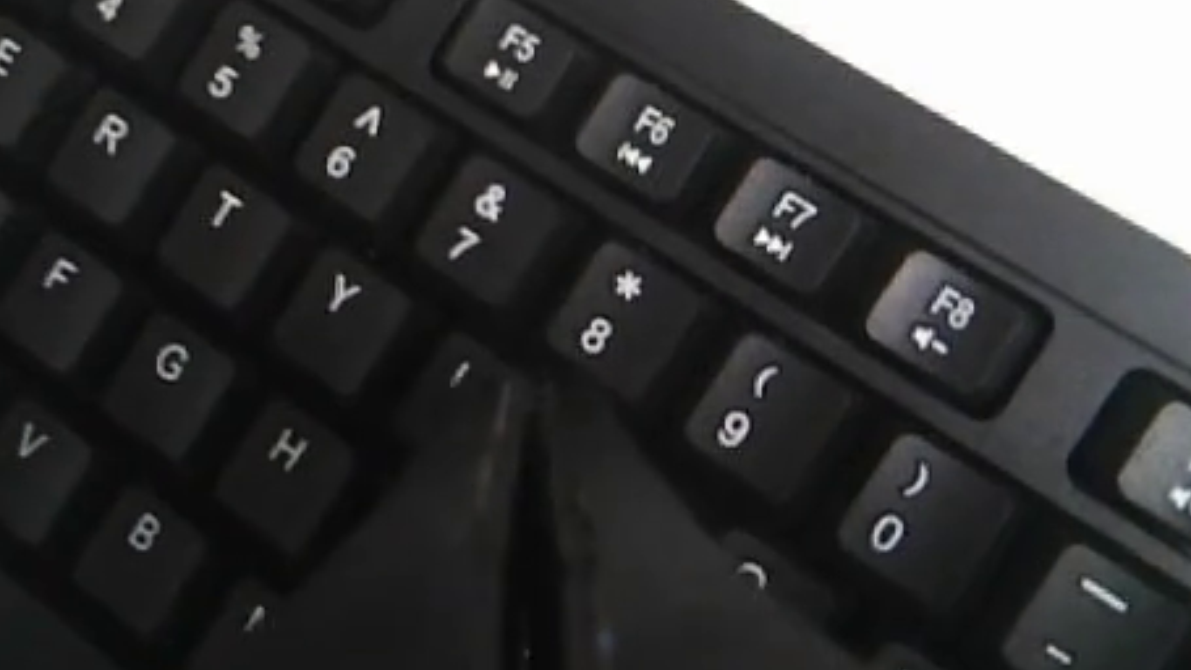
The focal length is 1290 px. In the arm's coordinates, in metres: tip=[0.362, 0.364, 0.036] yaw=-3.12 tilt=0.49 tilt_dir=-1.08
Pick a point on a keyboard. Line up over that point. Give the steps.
Keyboard: pixel (160, 119)
Where the gripper would land: (579, 491)
Error right in the picture ≈ -0.057 m
Error up in the picture ≈ 0.044 m
Picture right, in the arm's axes = (cos(yaw), sin(yaw)) = (cos(-3.12), sin(-3.12)) = (-1.000, -0.022)
Picture up, in the arm's axes = (-sin(yaw), cos(yaw)) = (0.022, -1.000)
Move = error right × picture right + error up × picture up = -0.057 × (-1.000, -0.022) + 0.044 × (0.022, -1.000) = (0.058, -0.043) m
Target = tip + move = (0.362, 0.364) + (0.058, -0.043) = (0.420, 0.321) m
Distance to move = √(0.058² + (-0.043)²) = 0.072 m
Already lined up (within 0.02 m)? 0.072 ≥ 0.02, so no
